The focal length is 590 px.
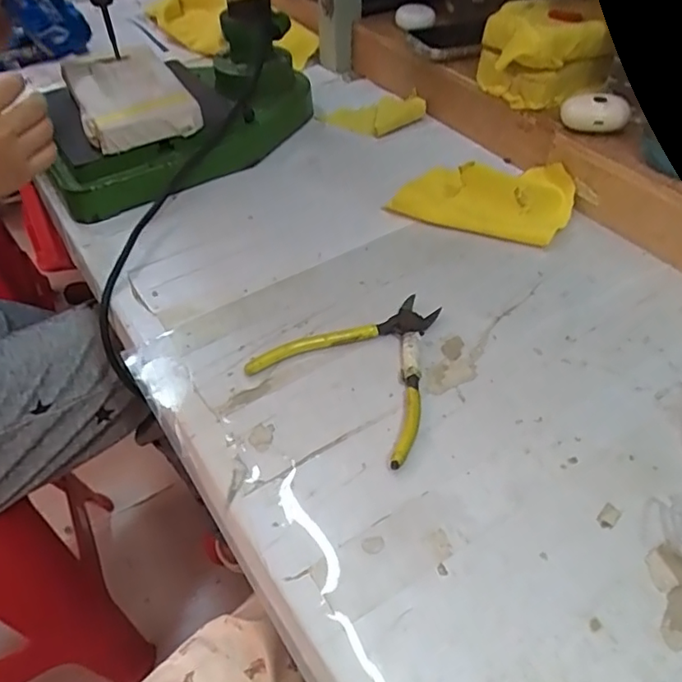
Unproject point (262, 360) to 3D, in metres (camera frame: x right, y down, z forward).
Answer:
(-0.058, 0.014, 0.432)

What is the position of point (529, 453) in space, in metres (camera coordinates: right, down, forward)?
(0.124, 0.074, 0.384)

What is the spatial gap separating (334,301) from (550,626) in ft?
0.906

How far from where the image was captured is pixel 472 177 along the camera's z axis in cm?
55.7

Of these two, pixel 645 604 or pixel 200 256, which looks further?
pixel 200 256

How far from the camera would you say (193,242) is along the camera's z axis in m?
0.542

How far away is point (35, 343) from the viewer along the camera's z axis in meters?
0.603

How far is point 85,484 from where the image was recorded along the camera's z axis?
1.159m

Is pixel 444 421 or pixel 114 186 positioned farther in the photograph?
pixel 114 186

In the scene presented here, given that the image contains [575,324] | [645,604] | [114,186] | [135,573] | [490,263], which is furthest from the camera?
[135,573]

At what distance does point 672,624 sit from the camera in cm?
30.9

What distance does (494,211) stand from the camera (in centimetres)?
56.1

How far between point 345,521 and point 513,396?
6.01 inches

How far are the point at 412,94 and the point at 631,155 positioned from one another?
1.004 ft

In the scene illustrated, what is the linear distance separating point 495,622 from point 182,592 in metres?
0.892

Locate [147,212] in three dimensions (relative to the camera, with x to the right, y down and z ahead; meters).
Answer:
(-0.187, -0.124, 0.566)

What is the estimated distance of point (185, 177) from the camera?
1.940ft

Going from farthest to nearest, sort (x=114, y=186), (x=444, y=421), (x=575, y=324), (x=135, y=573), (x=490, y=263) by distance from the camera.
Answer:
(x=135, y=573) > (x=114, y=186) > (x=490, y=263) > (x=575, y=324) > (x=444, y=421)

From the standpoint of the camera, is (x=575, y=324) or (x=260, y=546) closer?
(x=260, y=546)

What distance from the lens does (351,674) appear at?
0.960ft

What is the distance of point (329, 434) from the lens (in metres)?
0.393

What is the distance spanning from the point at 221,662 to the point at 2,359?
14.08 inches

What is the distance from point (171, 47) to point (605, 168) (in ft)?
2.229
